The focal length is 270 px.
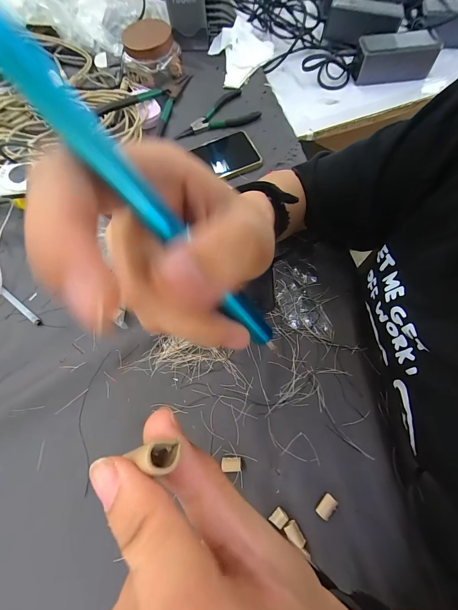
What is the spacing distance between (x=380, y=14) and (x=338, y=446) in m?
0.734

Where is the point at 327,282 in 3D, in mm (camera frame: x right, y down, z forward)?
(124, -28, 346)

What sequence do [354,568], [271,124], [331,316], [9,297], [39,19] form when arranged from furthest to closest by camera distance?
[39,19] > [271,124] > [9,297] > [331,316] > [354,568]

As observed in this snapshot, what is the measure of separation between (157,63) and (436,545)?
0.743 m

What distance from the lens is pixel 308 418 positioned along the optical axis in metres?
0.297

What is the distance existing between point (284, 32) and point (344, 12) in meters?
0.118

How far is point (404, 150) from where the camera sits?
0.228m

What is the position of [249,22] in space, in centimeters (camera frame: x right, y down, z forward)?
(4.0, -53.6, 51.8)

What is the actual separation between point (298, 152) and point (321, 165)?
154mm

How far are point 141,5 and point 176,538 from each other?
724mm

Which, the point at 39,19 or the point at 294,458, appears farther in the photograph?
the point at 39,19

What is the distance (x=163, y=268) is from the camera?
7.4 centimetres

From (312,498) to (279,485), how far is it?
3.3 centimetres

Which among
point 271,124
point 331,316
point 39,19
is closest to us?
point 331,316

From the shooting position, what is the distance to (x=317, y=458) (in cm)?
28.2

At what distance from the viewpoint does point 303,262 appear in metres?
0.361

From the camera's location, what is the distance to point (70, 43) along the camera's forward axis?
0.543m

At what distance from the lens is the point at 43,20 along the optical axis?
0.526m

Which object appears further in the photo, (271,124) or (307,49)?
(307,49)

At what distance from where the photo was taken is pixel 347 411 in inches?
11.59

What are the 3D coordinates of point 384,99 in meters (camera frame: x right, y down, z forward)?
(0.280, -0.371, 0.494)

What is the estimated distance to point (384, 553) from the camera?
0.242 meters
